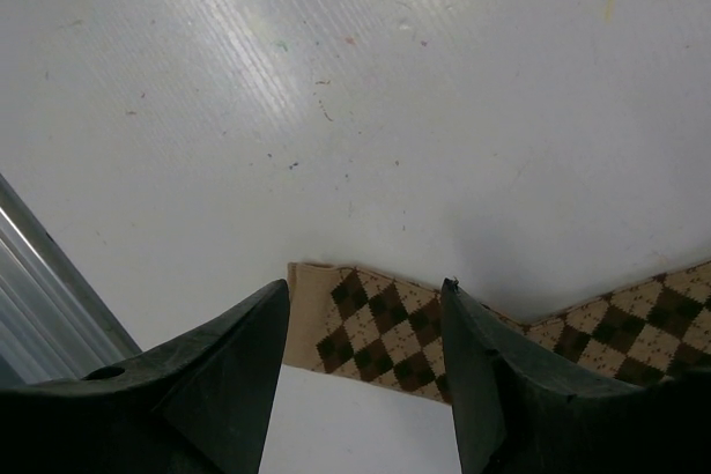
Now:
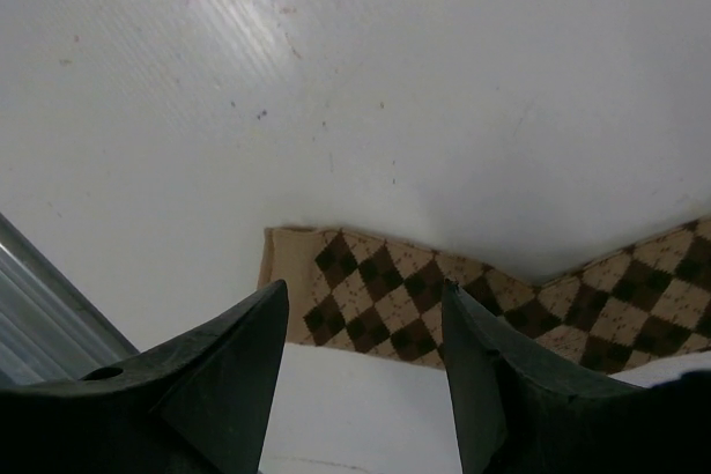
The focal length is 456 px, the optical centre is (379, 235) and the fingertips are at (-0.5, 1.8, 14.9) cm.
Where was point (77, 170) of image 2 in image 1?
[126, 204]
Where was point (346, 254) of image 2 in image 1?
[358, 290]
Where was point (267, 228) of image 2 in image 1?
[291, 263]
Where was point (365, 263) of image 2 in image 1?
[375, 298]
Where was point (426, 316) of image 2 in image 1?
[427, 349]
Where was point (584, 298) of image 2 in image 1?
[567, 338]
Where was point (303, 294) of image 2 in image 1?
[317, 324]
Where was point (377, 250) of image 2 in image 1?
[386, 287]
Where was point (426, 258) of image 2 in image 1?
[429, 296]
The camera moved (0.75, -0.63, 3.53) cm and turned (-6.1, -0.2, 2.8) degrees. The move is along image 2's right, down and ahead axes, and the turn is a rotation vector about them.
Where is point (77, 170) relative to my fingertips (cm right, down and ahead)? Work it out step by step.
In image 1: (126, 204)
Lens distortion: small
Corrected for the turn = (126, 204) rotated by (6.1, 0.2, -2.8) degrees = (123, 167)
Parallax in x = 123 - 77 = 46 px
Pixels from centre = 123 - 379 = -256 px
Depth = (focal length * move right - pixels from centre * move ahead) / parallax = (456 * 0.75 - (-256) * 3.53) / 46 = (342 - (-903.68)) / 46 = 1245.68 / 46 = 27.1 cm
Right of the camera ≈ -18.2 cm
Down from the camera ≈ -4.0 cm
From the fingertips = (right, down, depth) - fingertips = (-18.2, -4.0, 27.1) - (-0.5, 1.8, 14.9) = (-17.7, -5.8, 12.2) cm
Would the fingertips close on that exact spot? no
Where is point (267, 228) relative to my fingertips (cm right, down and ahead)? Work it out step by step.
In image 1: (291, 263)
Lens distortion: small
Corrected for the turn = (291, 263) rotated by (6.1, 0.2, -2.8) degrees = (293, 219)
Parallax in x = 293 - 267 = 26 px
Pixels from centre = 293 - 379 = -86 px
Depth = (focal length * move right - pixels from centre * move ahead) / parallax = (456 * 0.75 - (-86) * 3.53) / 26 = (342 - (-303.58)) / 26 = 645.58 / 26 = 24.8 cm
Right of the camera = (x - centre x) * depth / focal length = (267 - 379) * 24.8 / 456 = -6.1 cm
Down from the camera = (y - centre y) * depth / focal length = (228 - 235) * 24.8 / 456 = -0.4 cm
From the fingertips = (right, down, depth) - fingertips = (-6.1, -0.4, 24.8) - (-0.5, 1.8, 14.9) = (-5.6, -2.2, 9.9) cm
Would the fingertips close on that exact spot? no
